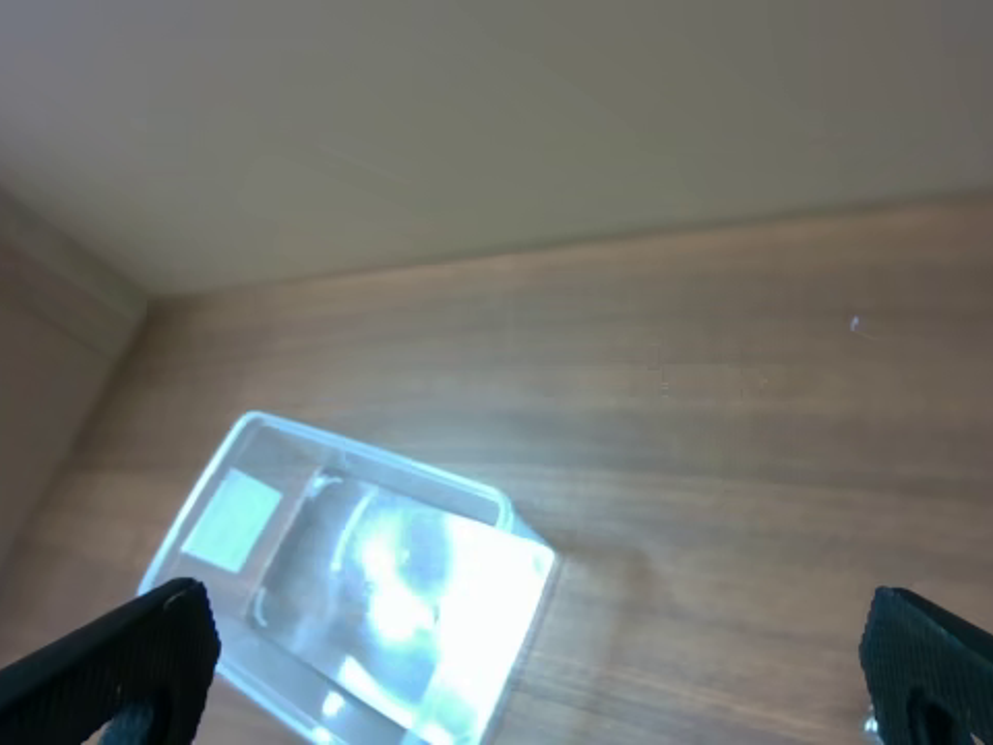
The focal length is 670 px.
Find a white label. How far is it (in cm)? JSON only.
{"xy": [220, 541], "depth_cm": 59.5}
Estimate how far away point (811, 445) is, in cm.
45.1
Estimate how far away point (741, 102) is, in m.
0.470
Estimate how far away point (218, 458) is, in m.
0.583
